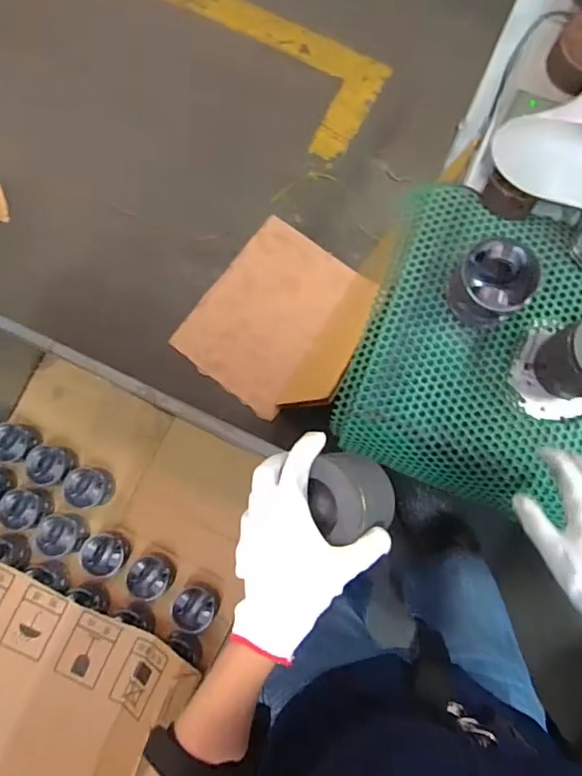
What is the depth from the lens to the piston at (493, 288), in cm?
61.3
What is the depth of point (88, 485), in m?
1.12
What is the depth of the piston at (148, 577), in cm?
112.5
